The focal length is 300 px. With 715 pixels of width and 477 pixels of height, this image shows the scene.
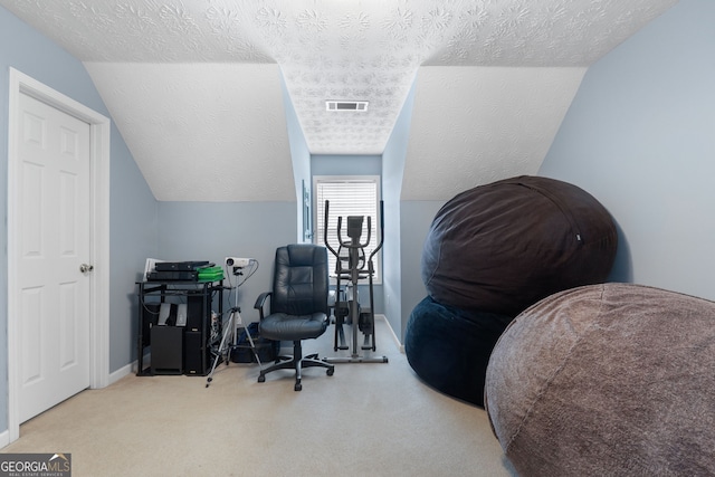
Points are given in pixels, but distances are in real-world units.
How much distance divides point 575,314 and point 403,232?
208 cm

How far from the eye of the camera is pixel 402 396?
2258mm

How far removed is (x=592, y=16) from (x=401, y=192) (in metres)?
1.85

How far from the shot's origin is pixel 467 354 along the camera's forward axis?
2094mm

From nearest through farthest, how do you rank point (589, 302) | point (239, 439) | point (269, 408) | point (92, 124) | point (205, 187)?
point (589, 302), point (239, 439), point (269, 408), point (92, 124), point (205, 187)

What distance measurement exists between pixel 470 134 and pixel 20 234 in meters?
3.40

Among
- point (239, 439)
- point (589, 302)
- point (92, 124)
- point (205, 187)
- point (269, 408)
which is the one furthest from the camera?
point (205, 187)

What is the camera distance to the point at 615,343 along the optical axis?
103cm

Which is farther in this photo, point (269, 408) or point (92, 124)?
point (92, 124)

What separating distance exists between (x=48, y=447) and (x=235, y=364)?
4.28ft

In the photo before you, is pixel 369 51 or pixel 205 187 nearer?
pixel 369 51

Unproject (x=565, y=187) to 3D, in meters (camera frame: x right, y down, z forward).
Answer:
(1.49, -0.37, 2.16)

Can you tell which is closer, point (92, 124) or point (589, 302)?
point (589, 302)

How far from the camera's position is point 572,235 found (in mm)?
1910

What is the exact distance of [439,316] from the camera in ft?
7.44

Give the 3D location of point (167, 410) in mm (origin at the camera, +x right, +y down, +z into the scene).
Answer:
(-1322, 1194, 2098)

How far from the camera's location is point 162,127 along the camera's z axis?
8.90 ft

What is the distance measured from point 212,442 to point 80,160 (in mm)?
2323

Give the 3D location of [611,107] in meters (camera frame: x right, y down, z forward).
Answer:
(1.85, -0.95, 2.20)

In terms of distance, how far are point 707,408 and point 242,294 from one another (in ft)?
10.5

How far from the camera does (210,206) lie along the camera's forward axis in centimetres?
323

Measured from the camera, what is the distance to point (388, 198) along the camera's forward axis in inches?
155

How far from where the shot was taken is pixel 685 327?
0.99 meters
